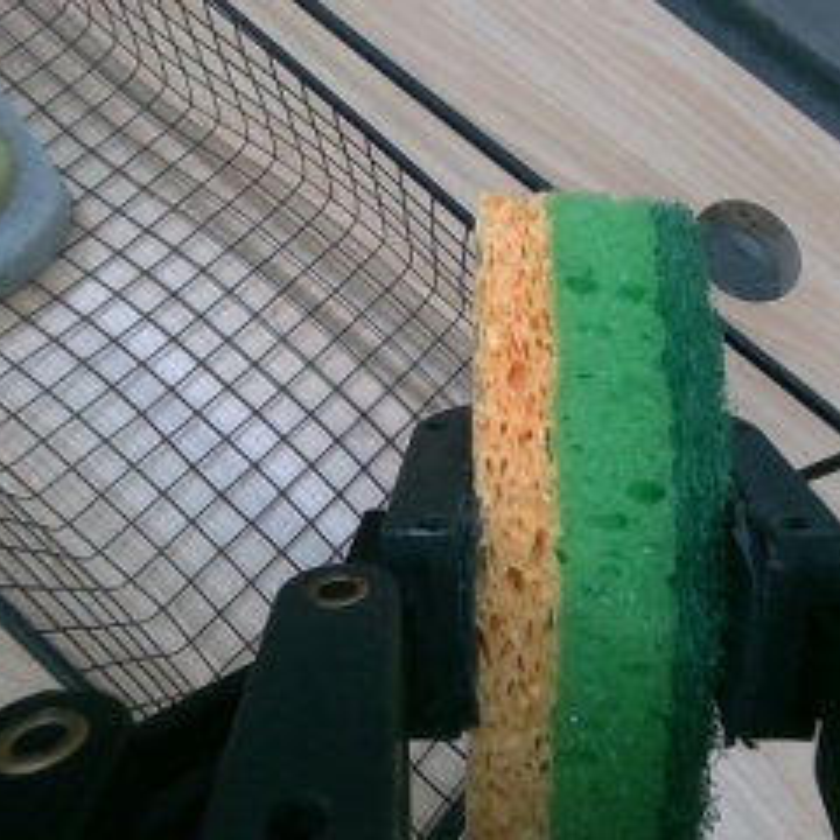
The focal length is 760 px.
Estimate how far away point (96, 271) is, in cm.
26.1
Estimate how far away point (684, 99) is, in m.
0.338
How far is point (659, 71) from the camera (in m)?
0.341
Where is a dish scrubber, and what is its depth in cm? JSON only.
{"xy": [596, 404], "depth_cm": 8.1}
